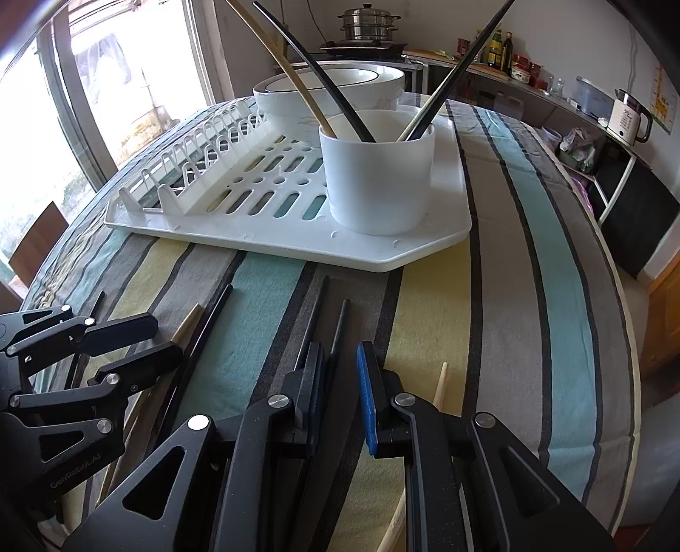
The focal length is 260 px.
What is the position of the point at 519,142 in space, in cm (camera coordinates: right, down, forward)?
(26.3, -20.8, 27.0)

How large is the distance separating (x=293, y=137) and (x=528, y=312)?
252 millimetres

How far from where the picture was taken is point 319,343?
11.7cm

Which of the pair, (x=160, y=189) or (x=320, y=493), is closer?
(x=320, y=493)

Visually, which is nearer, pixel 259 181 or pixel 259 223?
pixel 259 223

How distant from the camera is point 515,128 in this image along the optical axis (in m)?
0.301

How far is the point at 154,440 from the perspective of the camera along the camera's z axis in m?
0.100

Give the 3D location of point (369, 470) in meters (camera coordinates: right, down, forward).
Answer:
(0.014, 0.083, 0.096)

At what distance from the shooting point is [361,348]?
11.5 cm

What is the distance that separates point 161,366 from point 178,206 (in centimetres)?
14.0

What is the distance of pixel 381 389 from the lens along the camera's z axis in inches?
3.31

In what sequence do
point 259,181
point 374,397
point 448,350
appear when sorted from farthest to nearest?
point 259,181 > point 448,350 > point 374,397

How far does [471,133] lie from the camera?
0.275 m

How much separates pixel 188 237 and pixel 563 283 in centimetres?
28.5

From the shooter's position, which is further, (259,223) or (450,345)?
(259,223)

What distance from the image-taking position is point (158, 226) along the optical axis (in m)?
0.186

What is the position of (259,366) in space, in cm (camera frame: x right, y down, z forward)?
(-4.1, 4.2, 12.7)

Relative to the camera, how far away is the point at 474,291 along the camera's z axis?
14.4 centimetres

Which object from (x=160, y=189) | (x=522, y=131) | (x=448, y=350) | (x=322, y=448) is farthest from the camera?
(x=522, y=131)

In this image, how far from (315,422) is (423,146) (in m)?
0.131

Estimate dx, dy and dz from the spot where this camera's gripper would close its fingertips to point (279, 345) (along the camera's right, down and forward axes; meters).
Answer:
(-0.032, -0.005, 0.004)

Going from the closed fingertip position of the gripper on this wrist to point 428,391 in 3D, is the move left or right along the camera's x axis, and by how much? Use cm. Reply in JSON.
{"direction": "right", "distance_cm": 4.3}

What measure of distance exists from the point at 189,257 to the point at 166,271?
23 mm

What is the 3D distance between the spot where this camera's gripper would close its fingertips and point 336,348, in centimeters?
0.5

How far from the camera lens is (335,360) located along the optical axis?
12.7 centimetres

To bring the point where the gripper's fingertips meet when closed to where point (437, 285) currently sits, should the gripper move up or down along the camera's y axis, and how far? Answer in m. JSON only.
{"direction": "up", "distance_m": 0.036}

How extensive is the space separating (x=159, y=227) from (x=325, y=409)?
0.197 m
